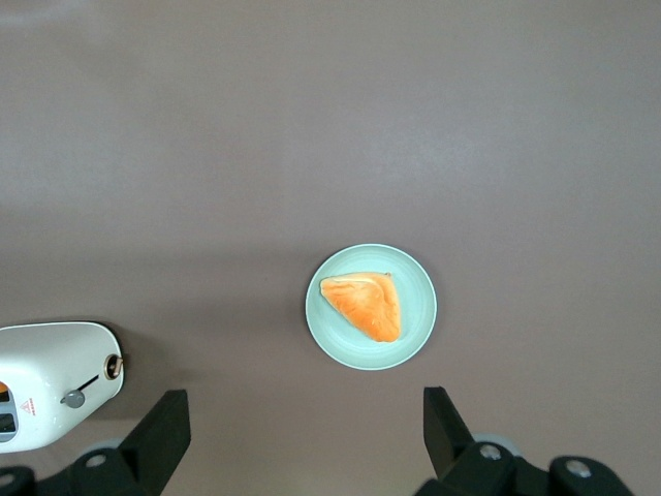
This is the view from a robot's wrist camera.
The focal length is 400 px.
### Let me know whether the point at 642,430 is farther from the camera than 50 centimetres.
Yep.

